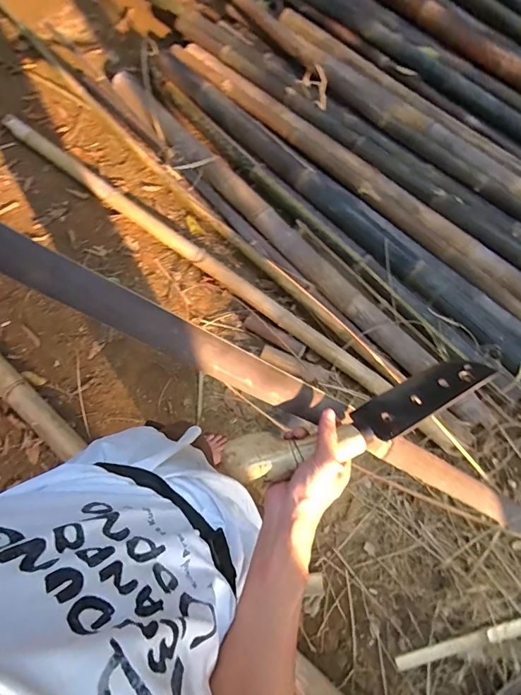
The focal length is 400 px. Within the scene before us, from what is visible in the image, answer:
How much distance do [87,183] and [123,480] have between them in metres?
1.582

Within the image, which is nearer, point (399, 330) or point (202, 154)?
point (399, 330)

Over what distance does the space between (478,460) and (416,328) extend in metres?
0.498

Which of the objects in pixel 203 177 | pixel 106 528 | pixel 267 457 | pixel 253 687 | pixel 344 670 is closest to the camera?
pixel 106 528

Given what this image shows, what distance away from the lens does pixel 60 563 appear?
24.7cm

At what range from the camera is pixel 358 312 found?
1457 millimetres

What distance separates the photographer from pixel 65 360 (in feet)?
4.841

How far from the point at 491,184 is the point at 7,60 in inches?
88.77

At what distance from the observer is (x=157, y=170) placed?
1.654 metres

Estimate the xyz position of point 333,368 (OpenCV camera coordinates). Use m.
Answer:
(0.268, 0.077, 1.466)

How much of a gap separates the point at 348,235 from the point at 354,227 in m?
0.035

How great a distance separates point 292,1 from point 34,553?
87.55 inches

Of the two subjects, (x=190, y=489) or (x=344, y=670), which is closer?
(x=190, y=489)

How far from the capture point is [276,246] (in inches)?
61.32

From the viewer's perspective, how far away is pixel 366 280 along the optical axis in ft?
5.013

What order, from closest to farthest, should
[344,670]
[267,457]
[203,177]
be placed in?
[267,457]
[344,670]
[203,177]

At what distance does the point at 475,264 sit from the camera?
148.8 centimetres

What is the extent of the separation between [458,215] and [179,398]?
50.05 inches

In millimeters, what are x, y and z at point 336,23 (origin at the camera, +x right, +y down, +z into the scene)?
(331, -1410, 1738)

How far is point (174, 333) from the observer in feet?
1.302

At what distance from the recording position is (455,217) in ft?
5.066

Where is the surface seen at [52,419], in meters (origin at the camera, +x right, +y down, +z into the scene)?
(-0.700, 0.244, 1.343)

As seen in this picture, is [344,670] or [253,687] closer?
[253,687]
